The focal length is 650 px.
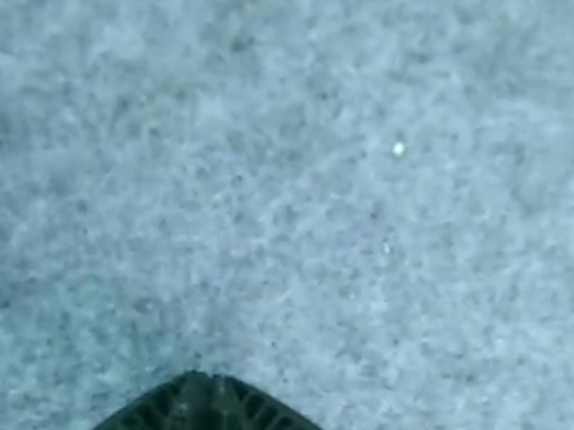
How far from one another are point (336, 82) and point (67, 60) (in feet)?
0.147

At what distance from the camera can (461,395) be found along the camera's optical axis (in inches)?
4.87

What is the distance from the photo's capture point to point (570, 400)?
12.5 centimetres

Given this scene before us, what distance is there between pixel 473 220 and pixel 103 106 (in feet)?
0.221

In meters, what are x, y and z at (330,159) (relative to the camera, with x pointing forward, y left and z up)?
(0.115, -0.008, 0.010)

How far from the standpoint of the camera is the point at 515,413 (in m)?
0.125

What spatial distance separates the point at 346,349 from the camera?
4.75 inches

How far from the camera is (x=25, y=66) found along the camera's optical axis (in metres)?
0.109

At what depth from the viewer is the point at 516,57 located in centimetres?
11.5

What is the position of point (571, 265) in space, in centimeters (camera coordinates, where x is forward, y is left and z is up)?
(12.2, -5.2, -0.9)

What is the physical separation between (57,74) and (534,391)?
0.103 metres

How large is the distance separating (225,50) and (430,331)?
6.2 cm

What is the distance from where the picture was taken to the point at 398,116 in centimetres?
11.5

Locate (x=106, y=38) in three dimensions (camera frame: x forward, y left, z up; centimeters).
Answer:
(10.9, 2.9, 2.9)

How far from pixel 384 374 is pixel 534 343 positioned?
29 mm

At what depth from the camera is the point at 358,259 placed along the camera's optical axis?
118 millimetres

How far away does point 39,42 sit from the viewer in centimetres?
10.9
